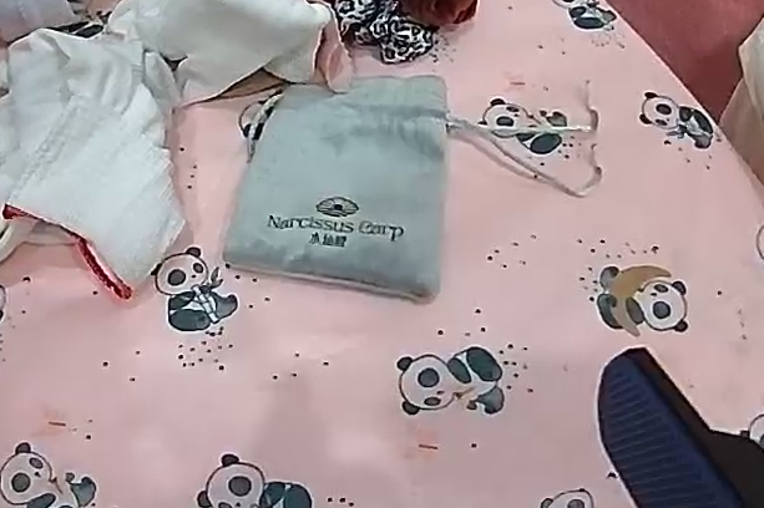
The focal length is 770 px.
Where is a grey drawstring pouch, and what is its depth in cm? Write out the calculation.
Position in the image: (344, 189)
Endpoints: (242, 175), (446, 189)
Size in the image = √((446 - 242)² + (189 - 175)²) = 204 px
Real size ≈ 7.5 cm
Depth = focal length × real size / size in the image = 770 × 7.5 / 204 = 28.3 cm
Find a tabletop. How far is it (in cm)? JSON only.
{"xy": [271, 446], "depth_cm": 22.7}
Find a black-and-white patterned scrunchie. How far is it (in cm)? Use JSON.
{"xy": [382, 21], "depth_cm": 32.3}
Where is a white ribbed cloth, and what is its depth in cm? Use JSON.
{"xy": [85, 159], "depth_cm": 26.0}
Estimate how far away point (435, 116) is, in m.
0.293
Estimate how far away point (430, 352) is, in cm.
24.3
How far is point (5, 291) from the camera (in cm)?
27.0
